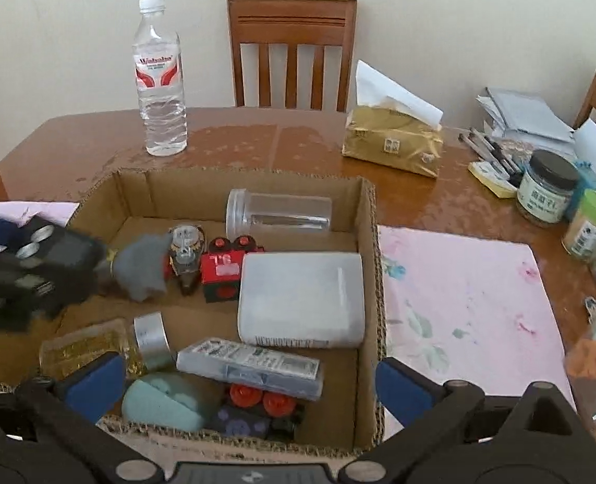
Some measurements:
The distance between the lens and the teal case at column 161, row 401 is 0.215 meters.
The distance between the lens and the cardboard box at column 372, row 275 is 0.257 meters.
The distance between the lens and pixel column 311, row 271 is 0.260 meters.
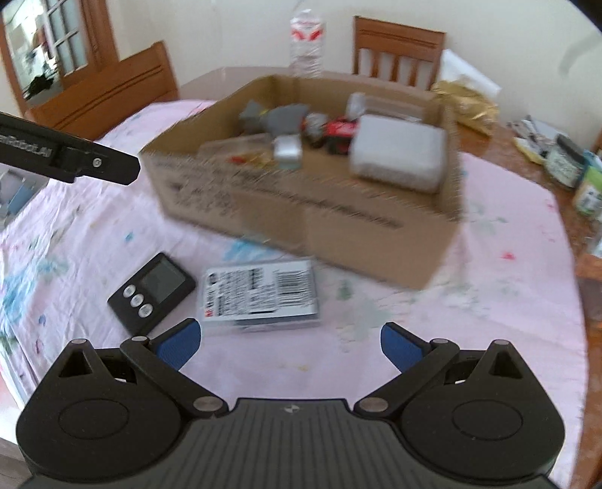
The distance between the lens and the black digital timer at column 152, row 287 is 0.199 meters.
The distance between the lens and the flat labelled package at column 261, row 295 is 0.191 meters.
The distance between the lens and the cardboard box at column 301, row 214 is 0.182 meters.
